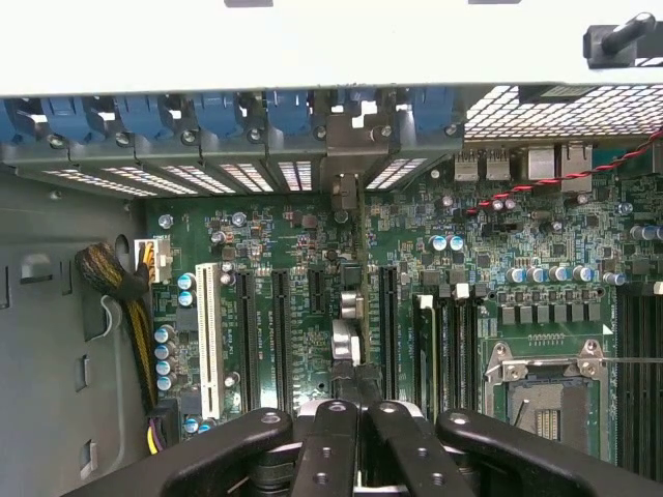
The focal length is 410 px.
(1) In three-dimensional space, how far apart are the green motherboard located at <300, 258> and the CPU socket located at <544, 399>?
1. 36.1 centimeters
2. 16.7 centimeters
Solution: 2. 16.7 centimeters
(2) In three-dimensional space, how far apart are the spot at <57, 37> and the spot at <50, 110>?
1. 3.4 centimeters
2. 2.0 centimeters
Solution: 1. 3.4 centimeters
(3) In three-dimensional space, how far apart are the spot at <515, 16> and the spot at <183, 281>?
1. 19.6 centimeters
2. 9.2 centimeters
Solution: 1. 19.6 centimeters
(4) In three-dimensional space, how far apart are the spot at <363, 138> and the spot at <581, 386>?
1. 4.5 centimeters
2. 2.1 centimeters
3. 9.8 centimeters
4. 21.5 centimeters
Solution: 4. 21.5 centimeters
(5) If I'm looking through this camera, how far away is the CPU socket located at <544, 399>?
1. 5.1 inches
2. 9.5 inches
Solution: 2. 9.5 inches
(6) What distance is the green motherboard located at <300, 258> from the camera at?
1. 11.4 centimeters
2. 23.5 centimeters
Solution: 2. 23.5 centimeters
